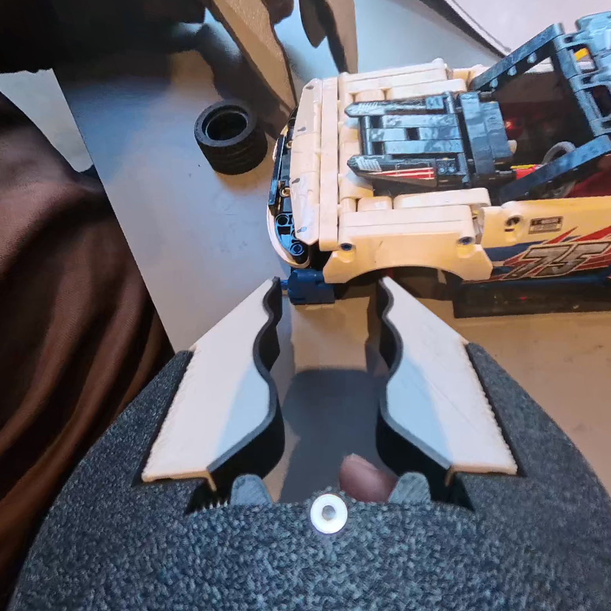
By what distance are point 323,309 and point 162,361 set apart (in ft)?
0.425

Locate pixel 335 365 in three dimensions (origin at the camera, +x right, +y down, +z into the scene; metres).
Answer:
(0.016, 0.031, 0.161)

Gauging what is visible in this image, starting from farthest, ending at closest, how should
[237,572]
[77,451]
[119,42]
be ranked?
[119,42], [77,451], [237,572]

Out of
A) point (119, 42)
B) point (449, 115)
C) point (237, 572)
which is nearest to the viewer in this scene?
point (237, 572)

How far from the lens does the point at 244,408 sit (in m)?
0.075

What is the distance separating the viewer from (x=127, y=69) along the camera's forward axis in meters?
0.287

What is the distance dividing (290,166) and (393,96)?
63 millimetres

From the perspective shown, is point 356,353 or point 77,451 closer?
point 356,353

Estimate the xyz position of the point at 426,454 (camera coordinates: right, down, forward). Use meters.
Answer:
(0.025, 0.031, 0.062)

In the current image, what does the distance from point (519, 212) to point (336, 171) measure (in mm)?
79

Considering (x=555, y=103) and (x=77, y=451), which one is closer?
(x=555, y=103)

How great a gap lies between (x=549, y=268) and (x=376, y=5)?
274 millimetres

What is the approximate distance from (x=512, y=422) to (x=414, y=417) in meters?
0.022

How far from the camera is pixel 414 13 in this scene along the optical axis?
25.4cm

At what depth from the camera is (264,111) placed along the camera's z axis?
0.790ft

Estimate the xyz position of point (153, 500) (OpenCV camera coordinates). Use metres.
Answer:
(-0.027, 0.035, 0.059)

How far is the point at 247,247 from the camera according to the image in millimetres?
199

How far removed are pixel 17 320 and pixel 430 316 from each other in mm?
208

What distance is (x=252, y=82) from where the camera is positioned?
25.5cm

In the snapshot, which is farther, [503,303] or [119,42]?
[119,42]

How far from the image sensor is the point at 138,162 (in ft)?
0.796

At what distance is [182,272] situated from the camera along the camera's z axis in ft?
0.657

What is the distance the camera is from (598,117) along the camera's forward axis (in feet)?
0.346
